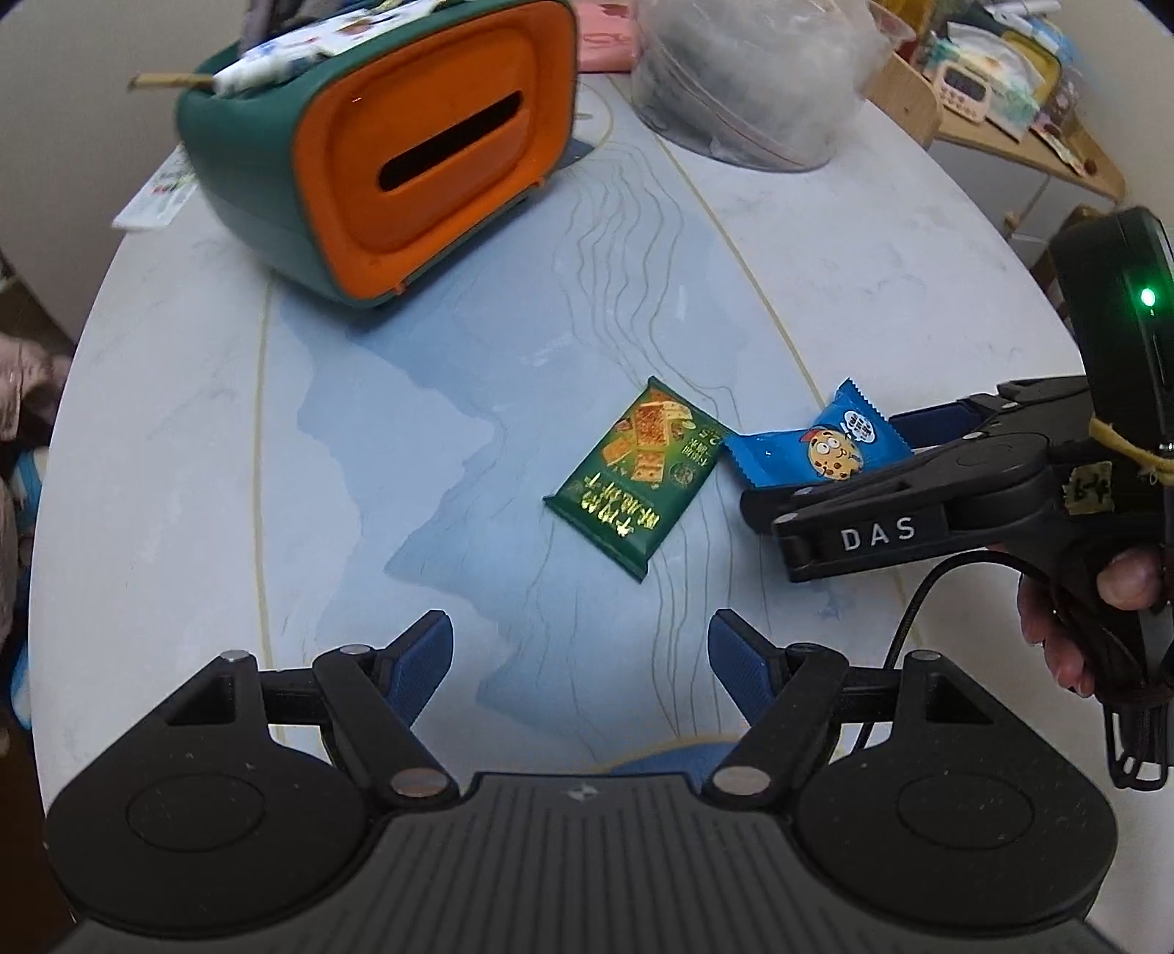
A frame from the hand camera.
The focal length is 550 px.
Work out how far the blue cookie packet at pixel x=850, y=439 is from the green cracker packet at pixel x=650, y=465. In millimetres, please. It's about 91 millimetres.
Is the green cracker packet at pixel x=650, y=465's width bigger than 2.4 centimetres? yep
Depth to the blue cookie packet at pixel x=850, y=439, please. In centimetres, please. The camera is 22.2 centimetres from the blue cookie packet at pixel x=850, y=439.
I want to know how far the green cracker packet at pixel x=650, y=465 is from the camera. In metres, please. Approximately 0.237 metres.
